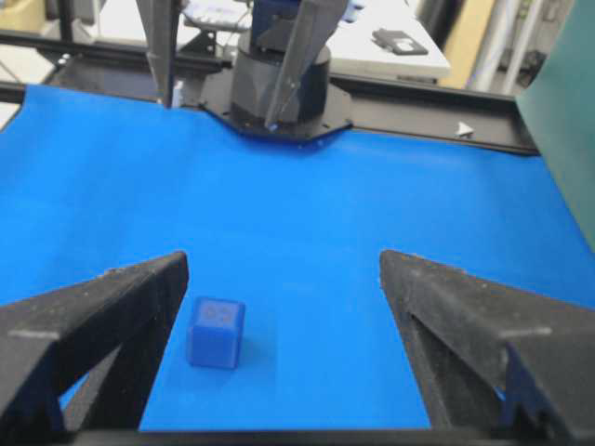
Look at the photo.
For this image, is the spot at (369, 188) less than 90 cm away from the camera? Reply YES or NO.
YES.
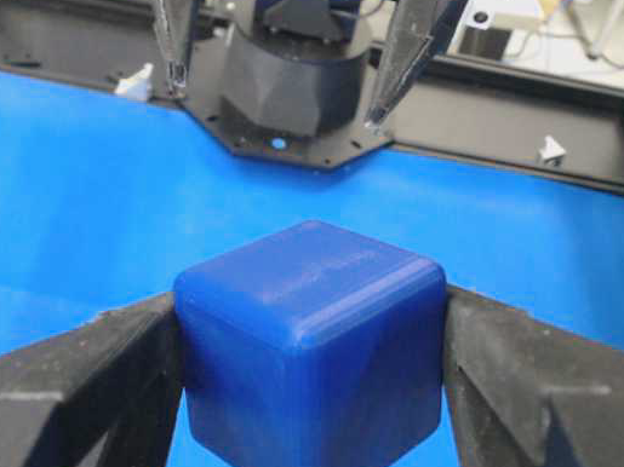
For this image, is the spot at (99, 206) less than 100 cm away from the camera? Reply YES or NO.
YES.
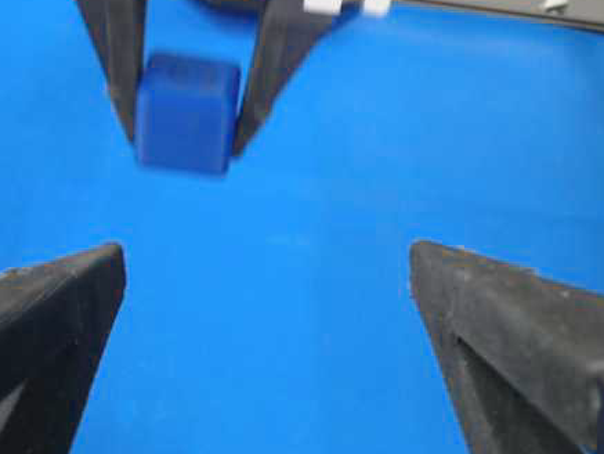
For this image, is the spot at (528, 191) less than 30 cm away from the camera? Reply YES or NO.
NO.
